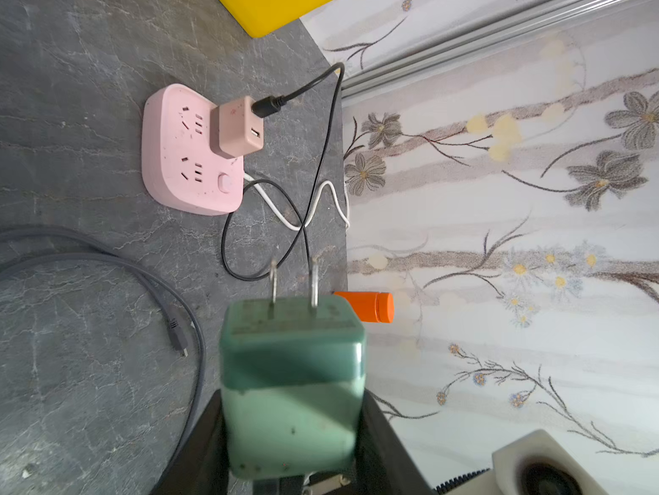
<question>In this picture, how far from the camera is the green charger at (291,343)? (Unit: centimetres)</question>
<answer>7.1 cm</answer>
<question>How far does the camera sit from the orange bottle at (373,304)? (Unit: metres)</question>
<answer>0.524 m</answer>
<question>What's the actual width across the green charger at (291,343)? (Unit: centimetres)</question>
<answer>3.7 cm</answer>
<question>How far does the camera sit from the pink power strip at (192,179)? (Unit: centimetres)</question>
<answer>24.7 cm</answer>
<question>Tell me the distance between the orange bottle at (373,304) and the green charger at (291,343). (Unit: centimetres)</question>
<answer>48.4 cm</answer>
